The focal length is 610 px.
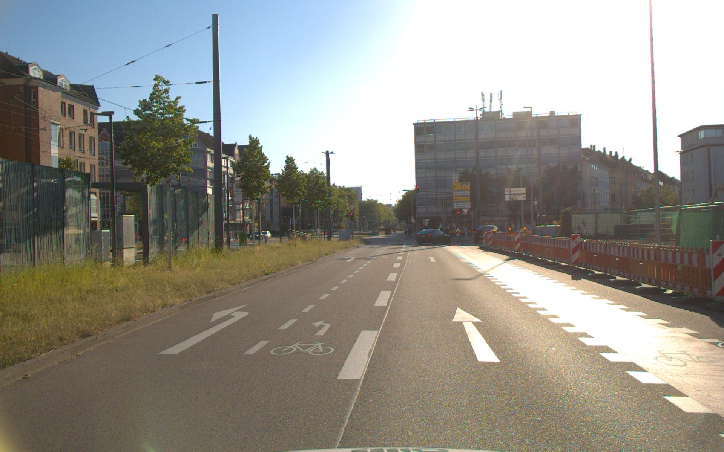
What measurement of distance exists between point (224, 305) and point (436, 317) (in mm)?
4336

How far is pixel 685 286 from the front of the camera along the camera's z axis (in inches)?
537

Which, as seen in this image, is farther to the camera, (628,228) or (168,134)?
(628,228)

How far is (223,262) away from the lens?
70.6 feet

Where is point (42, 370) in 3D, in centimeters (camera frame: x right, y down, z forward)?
(-355, 154, 664)

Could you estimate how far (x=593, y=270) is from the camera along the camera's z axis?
21.2 metres

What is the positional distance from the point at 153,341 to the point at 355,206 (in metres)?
59.3

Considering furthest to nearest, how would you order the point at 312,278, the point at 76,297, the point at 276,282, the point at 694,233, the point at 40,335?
the point at 312,278, the point at 276,282, the point at 694,233, the point at 76,297, the point at 40,335

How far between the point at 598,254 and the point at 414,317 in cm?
1167

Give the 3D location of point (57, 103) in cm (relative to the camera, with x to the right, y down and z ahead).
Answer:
(-3345, -1219, 6559)

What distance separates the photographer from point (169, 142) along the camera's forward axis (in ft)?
60.5

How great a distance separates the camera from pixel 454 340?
27.7ft

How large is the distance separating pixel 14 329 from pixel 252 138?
2086 cm

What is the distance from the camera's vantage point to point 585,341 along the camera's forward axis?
8.30 metres

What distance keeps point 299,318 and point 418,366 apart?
427cm

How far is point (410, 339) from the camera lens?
27.6 ft

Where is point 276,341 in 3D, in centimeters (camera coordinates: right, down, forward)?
(-125, 156, 836)

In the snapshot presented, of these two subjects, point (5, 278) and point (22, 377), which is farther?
point (5, 278)

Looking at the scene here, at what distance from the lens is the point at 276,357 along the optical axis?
24.0ft

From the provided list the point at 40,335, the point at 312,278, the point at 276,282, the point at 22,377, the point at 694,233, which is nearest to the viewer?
the point at 22,377

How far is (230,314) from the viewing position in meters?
11.0

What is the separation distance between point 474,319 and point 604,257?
10944mm
